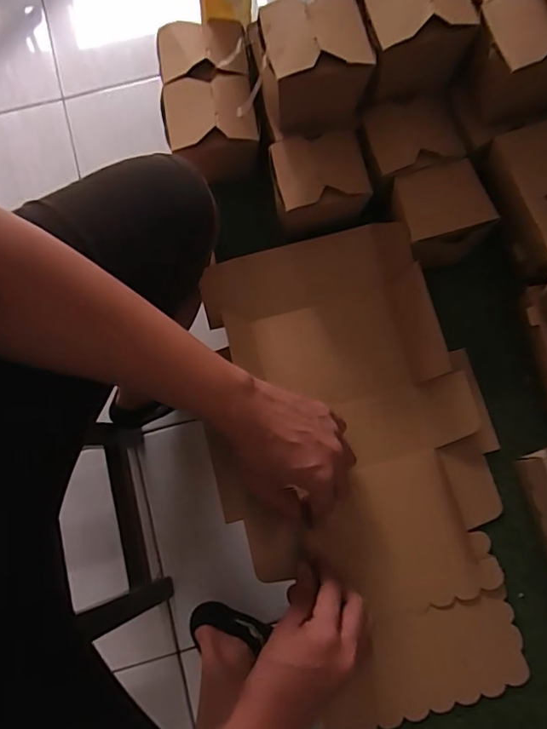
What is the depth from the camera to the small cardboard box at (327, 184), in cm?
55.4
